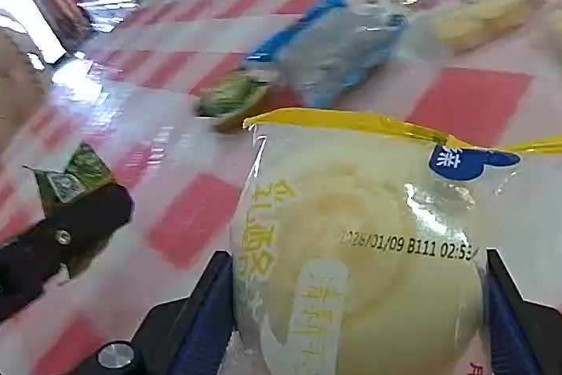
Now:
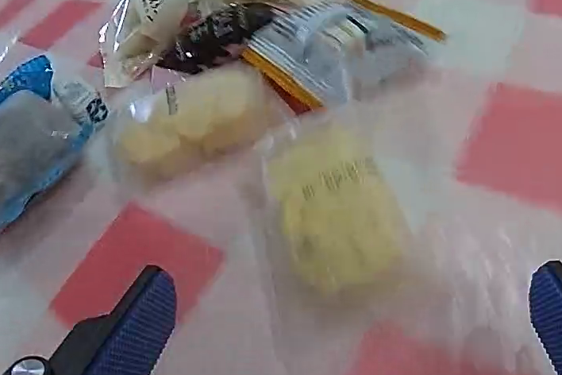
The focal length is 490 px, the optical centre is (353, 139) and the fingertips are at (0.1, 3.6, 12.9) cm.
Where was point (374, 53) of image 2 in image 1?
out of view
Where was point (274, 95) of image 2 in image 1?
out of view
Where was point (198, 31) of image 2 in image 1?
out of view
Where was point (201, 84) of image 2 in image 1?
out of view
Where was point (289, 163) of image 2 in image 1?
out of view
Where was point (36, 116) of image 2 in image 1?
[353, 22]
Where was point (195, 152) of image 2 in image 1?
[490, 30]
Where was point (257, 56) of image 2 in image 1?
out of view
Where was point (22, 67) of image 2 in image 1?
[323, 2]
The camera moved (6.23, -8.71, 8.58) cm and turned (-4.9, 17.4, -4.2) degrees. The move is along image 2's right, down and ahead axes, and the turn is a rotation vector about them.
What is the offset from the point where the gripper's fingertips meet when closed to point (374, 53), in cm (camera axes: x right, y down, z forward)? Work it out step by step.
In image 1: out of view, so can't triangulate
Depth ≈ 19.0 cm
Right of the camera = (x − centre x) × depth / focal length = (374 − 353) × 19.0 / 490 = 0.8 cm
Down from the camera = (y − centre y) × depth / focal length = (53 − 139) × 19.0 / 490 = -3.3 cm
Offset = (right, down, depth) − fingertips = (0.8, -3.3, 19.0) − (0.1, 3.6, 12.9) = (0.7, -6.9, 6.1) cm
Is that point where the fingertips would close? no
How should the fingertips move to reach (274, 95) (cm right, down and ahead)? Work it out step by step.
In image 1: out of view, so can't triangulate
Depth ≈ 19.3 cm
Right of the camera = (x − centre x) × depth / focal length = (274 − 353) × 19.3 / 490 = -3.1 cm
Down from the camera = (y − centre y) × depth / focal length = (95 − 139) × 19.3 / 490 = -1.7 cm
Offset = (right, down, depth) − fingertips = (-3.1, -1.7, 19.3) − (0.1, 3.6, 12.9) = (-3.2, -5.3, 6.4) cm
Is that point where the fingertips would close? no
